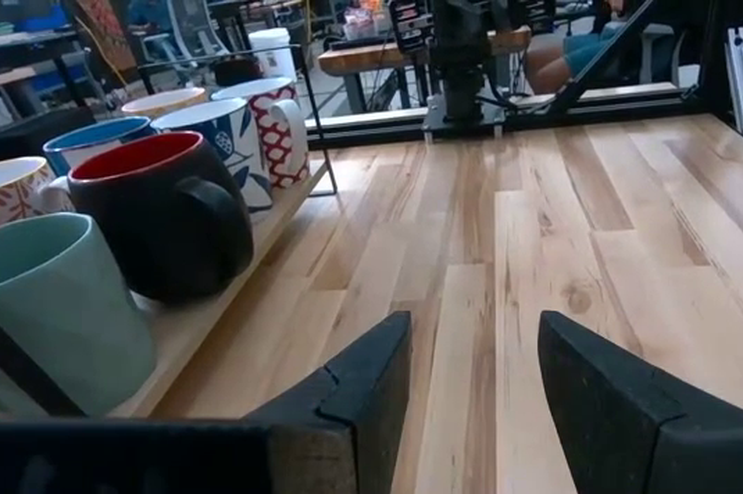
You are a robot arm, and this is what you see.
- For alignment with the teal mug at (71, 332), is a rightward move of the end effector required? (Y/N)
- N
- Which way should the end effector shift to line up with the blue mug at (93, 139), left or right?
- Left, judging by the image.
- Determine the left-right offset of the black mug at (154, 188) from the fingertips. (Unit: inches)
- Looks like 7.4 inches left.
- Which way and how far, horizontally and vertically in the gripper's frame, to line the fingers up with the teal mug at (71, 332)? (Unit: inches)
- The gripper should go 7.9 inches left and 2.4 inches down.
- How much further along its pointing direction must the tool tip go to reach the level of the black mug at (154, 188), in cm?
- 17.6 centimeters from the fingertips.
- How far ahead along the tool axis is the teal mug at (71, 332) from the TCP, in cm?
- Looks like 10.6 centimeters.
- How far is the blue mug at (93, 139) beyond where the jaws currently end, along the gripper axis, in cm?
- 27.1 centimeters more.
